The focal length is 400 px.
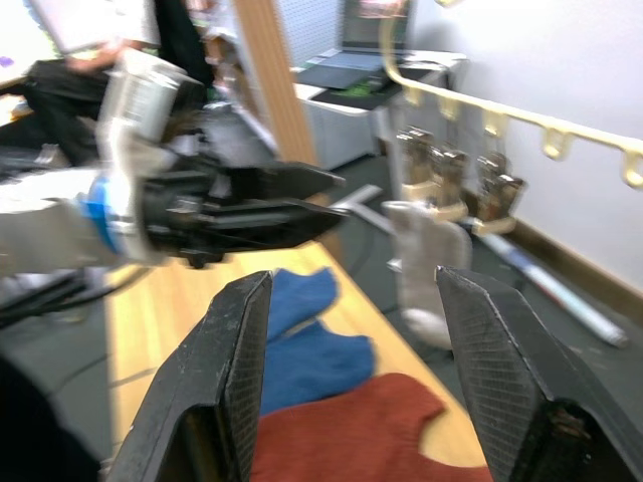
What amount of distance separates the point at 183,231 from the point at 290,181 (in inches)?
2.84

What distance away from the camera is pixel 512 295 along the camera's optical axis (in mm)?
79

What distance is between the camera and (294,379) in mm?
385

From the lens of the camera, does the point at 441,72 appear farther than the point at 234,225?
Yes

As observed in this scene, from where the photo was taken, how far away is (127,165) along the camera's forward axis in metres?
0.202

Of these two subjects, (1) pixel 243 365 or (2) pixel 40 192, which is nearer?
(1) pixel 243 365

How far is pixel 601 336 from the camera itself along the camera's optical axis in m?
1.042

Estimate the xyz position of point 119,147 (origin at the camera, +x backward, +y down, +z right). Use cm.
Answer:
(-19.8, -4.9, -10.5)

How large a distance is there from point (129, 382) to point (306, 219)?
0.357m

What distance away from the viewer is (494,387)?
7.3 centimetres

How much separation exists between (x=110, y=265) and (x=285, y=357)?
21.1 cm

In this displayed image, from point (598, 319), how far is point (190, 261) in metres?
1.187

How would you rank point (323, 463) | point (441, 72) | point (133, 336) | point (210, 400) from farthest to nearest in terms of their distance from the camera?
1. point (441, 72)
2. point (133, 336)
3. point (323, 463)
4. point (210, 400)

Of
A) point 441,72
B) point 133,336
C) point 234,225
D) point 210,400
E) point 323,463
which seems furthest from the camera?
point 441,72

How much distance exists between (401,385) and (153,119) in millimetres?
296

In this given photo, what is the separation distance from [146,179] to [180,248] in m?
0.041

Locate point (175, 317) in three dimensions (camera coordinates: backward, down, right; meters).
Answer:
(-0.496, 0.096, -0.189)

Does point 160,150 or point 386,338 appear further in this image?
point 386,338

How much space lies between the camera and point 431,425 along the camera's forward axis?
32.8 cm

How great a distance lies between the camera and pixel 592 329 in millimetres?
1070

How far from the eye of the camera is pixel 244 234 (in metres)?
0.199

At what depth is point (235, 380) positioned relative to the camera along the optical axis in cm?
6.6

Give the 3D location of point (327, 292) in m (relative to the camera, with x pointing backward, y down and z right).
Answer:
(-0.467, 0.060, 0.004)
